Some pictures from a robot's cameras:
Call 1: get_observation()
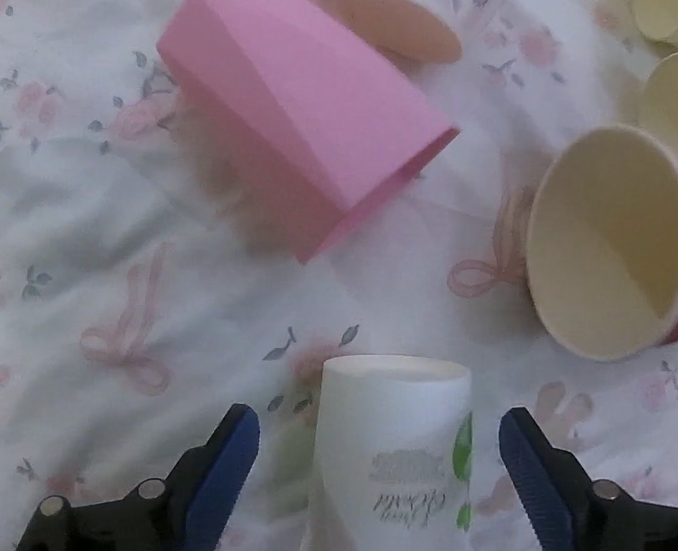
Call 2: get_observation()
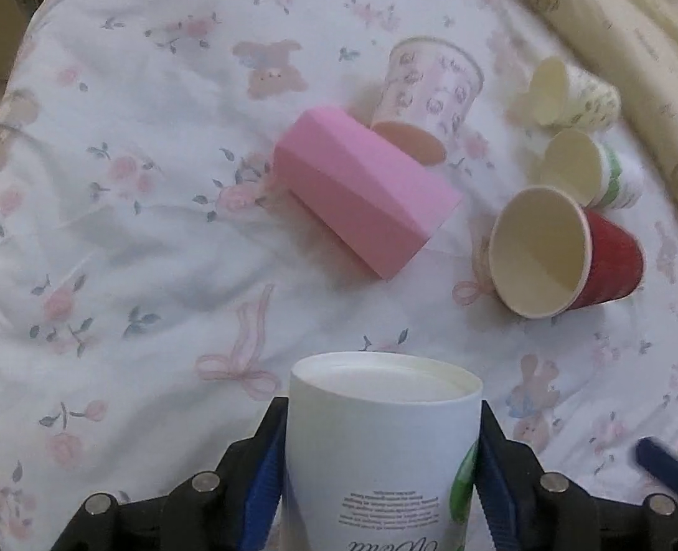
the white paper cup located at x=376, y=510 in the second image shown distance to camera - 77 millimeters
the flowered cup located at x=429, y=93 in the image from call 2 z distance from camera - 210 millimeters
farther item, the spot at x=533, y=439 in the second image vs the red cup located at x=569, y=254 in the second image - the spot at x=533, y=439 in the second image
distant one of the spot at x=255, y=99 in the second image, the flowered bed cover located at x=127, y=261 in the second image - the spot at x=255, y=99 in the second image
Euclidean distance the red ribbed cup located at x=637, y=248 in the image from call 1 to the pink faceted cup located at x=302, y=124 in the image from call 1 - 112 millimeters
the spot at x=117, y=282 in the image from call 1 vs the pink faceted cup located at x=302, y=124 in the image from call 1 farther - the spot at x=117, y=282 in the image from call 1
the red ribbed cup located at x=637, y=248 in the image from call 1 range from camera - 100 millimeters
